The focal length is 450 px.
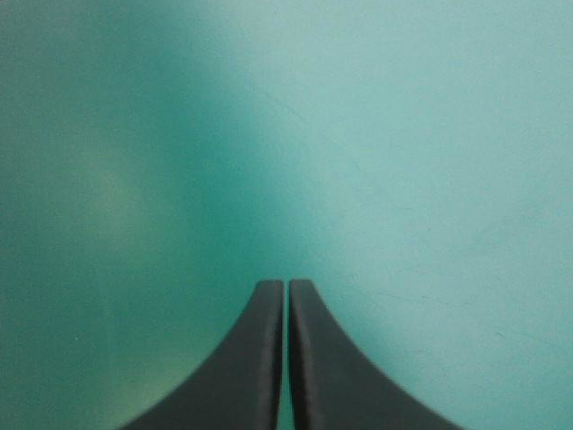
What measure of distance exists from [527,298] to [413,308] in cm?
8.7

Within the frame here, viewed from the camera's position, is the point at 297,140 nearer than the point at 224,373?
No

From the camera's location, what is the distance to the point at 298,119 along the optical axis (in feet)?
1.42

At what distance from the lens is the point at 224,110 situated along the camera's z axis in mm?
451

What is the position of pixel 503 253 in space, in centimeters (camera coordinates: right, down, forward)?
(17.8, 3.1, 37.4)

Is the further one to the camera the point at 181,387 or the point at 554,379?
the point at 554,379

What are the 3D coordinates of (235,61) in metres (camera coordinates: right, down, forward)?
(-0.054, -0.161, 0.464)

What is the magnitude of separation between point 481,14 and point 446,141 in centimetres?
13.7

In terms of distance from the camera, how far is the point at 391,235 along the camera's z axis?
39.2 centimetres

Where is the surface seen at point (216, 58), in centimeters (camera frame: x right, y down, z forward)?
(-7.4, -16.6, 46.9)

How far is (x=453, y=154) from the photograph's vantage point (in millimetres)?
398

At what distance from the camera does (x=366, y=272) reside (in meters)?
0.39

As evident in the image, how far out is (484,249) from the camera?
377mm

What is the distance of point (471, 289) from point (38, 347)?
1.268ft

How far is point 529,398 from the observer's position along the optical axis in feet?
1.13

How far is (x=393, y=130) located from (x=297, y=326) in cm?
34.8

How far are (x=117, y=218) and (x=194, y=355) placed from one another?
0.503ft

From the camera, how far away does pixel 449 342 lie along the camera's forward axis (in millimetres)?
364

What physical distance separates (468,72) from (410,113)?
0.07 metres

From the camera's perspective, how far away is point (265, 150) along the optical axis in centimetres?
43.2

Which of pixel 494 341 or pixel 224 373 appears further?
pixel 494 341
